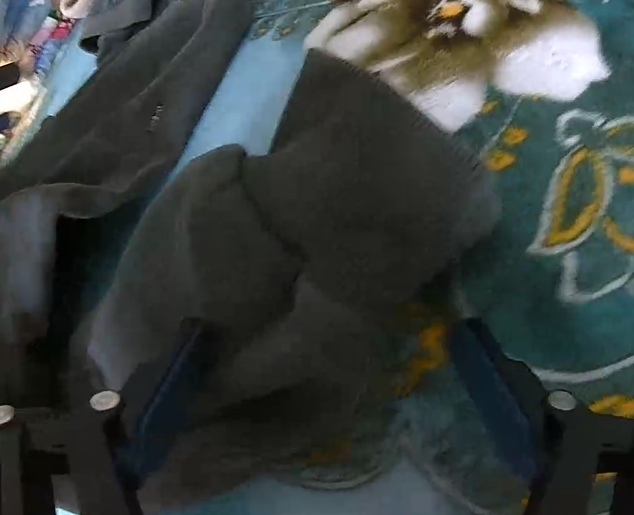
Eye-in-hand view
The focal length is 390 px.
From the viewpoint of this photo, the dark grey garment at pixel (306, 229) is 12.0 cm away.
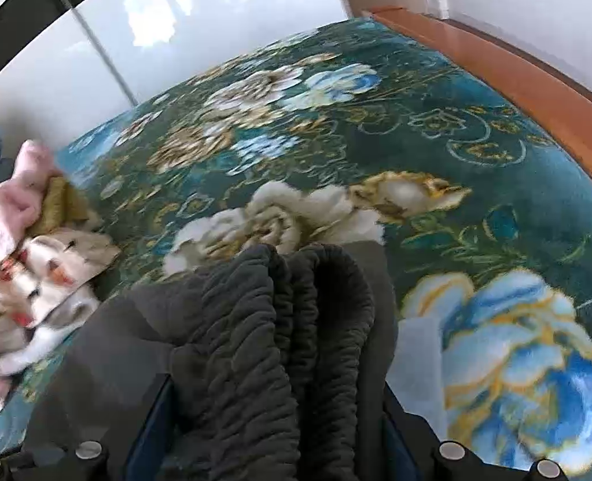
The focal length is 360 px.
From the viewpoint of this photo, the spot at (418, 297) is 27.4 cm away.
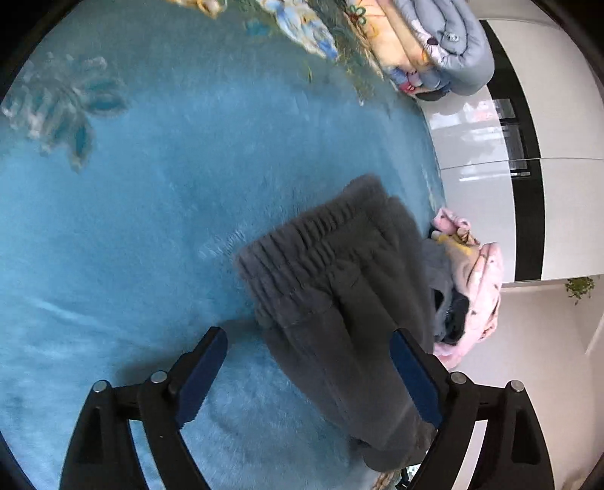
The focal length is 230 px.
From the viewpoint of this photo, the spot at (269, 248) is 13.5 cm away.
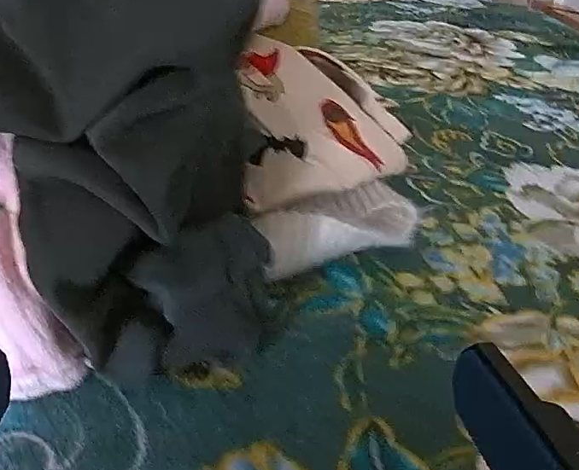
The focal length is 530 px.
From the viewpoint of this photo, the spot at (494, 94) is 60.1 cm away.
